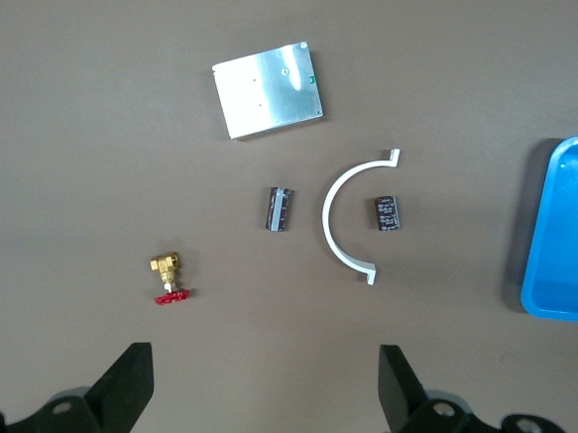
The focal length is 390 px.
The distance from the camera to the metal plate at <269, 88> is 51.5 cm.
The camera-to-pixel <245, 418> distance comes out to 63.7 cm.
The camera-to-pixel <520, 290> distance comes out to 58.3 cm.
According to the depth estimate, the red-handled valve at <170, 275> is 58.2 cm from the camera.
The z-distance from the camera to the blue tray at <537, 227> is 53.6 cm.
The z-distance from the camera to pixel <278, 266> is 59.2 cm.
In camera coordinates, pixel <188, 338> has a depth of 61.7 cm.
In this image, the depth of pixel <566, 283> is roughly 57.7 cm.
